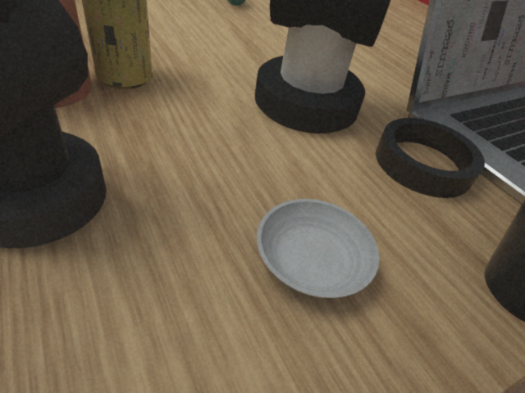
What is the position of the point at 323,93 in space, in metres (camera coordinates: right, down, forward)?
(0.063, -0.106, 0.382)

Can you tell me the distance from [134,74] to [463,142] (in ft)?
1.14

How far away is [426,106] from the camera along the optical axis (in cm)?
43.9

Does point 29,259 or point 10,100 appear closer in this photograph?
point 10,100

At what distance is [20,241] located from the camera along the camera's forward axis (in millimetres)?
235

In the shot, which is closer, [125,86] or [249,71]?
[125,86]

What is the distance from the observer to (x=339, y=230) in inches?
11.14

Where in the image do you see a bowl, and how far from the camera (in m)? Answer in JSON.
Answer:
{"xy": [317, 248], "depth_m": 0.273}

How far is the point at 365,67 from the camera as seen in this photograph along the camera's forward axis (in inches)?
20.93

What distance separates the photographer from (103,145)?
331 mm

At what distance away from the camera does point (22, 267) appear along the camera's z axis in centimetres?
23.5

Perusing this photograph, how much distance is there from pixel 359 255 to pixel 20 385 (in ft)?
0.70

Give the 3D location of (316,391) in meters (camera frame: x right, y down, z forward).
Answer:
(0.030, 0.108, 0.204)

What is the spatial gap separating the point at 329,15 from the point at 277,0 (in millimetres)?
47

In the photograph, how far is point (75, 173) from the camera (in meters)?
0.25

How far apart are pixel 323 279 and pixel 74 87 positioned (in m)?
0.20

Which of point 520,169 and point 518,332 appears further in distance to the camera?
point 520,169

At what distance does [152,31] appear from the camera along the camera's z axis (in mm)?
523
